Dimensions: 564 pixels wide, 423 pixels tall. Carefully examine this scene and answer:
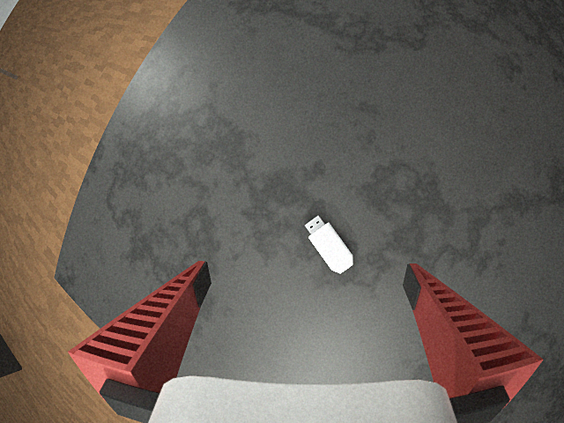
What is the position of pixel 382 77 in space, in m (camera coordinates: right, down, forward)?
(0.089, -0.121, 0.228)

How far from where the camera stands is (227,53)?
0.854 feet

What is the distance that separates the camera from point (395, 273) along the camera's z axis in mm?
217

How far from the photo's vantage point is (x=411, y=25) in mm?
224

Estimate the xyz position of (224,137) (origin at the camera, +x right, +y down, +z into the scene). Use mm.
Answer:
(-53, -68, 254)

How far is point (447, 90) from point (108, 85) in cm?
151.5

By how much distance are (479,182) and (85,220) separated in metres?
0.409

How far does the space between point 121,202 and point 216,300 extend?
0.146 metres

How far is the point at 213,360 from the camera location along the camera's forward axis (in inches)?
9.61

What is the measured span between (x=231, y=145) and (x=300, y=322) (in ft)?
0.542

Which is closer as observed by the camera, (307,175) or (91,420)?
(307,175)

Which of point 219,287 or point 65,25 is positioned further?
point 65,25

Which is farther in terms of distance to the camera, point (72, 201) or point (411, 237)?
point (72, 201)

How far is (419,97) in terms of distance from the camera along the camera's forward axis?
0.221 metres

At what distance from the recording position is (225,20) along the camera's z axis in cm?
26.5

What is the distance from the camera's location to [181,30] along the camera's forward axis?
27.6 cm

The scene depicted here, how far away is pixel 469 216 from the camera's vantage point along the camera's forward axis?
20.7 cm
